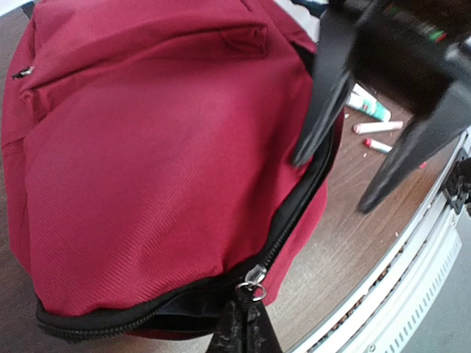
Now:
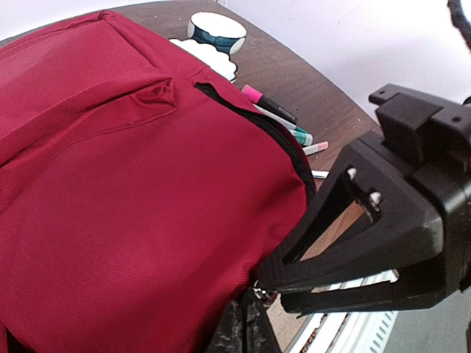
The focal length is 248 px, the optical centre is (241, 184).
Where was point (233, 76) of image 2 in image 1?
hidden
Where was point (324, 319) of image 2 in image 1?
[373, 288]
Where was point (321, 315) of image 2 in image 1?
[371, 283]
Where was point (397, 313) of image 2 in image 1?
[432, 302]
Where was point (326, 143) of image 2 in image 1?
[401, 123]
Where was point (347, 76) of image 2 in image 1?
hidden
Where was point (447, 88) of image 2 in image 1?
out of view
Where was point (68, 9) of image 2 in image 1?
out of view
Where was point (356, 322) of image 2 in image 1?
[398, 299]
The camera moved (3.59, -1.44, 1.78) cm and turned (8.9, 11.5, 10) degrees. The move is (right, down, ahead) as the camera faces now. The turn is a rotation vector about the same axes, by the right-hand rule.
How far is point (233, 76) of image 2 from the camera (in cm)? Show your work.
Match in image 1: hidden, so can't triangulate
Depth by eye: about 35.1 cm
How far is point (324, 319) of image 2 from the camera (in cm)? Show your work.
Match in image 1: (373, 288)
Lens distortion: too large to triangulate
Depth by eye: about 24.7 cm
